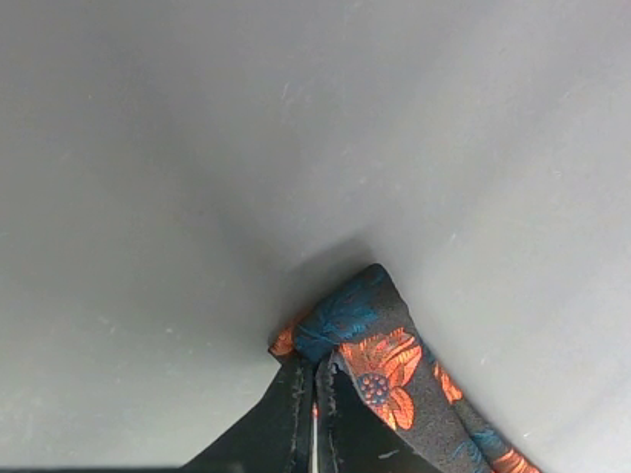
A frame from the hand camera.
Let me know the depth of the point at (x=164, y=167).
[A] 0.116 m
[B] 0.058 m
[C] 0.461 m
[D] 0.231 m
[A]
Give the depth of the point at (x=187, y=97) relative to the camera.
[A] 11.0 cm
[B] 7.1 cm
[A]
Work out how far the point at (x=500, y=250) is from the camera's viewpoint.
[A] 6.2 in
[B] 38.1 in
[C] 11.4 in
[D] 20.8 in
[A]
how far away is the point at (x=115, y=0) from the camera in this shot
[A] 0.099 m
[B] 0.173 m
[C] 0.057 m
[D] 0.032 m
[A]
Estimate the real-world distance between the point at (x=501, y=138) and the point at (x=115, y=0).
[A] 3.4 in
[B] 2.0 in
[A]
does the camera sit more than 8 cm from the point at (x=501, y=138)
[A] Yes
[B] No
[A]
